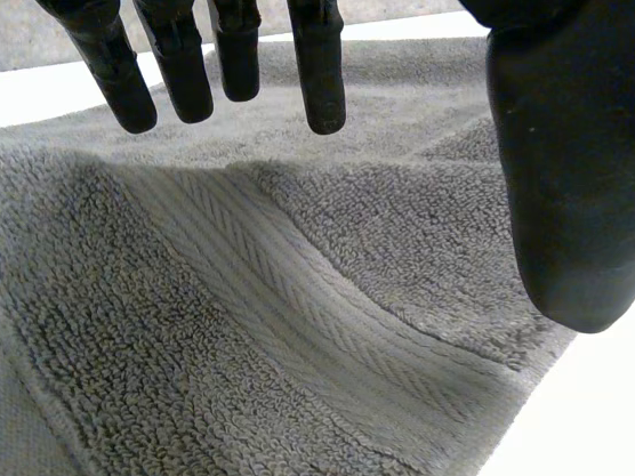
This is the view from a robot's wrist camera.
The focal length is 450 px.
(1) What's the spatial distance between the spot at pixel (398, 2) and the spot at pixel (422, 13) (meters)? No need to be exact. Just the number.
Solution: 0.07
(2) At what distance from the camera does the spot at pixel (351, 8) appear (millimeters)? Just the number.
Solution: 809
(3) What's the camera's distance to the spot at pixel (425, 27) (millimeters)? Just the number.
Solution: 738
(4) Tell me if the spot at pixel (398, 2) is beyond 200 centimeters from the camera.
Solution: no
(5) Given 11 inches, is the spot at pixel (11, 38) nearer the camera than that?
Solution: no
